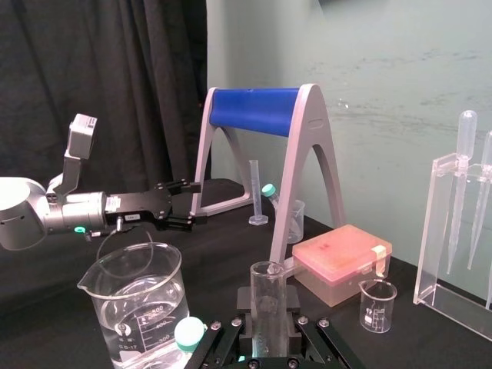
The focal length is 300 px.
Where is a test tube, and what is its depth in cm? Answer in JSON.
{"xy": [268, 287], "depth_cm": 14.7}
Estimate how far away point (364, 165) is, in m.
0.814
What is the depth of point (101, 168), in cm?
119.1
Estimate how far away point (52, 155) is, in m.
1.131
